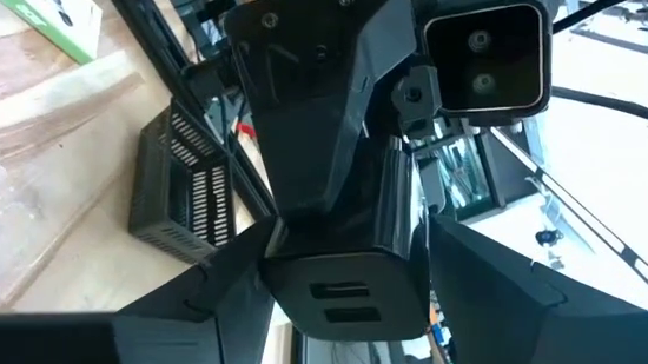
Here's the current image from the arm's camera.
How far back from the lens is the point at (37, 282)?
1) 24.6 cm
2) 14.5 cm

1)

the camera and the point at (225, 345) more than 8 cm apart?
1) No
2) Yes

1)

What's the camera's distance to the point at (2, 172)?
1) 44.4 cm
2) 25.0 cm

2)

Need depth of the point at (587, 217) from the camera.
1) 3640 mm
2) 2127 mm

1)

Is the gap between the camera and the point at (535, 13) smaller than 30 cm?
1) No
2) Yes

2)

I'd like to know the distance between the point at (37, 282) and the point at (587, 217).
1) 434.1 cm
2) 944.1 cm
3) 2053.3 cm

1)

